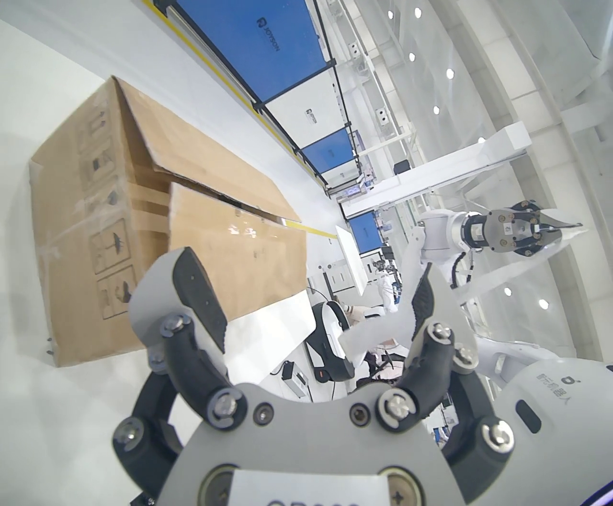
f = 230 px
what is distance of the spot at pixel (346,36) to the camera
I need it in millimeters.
4970 millimeters

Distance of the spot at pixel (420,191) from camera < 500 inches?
yes

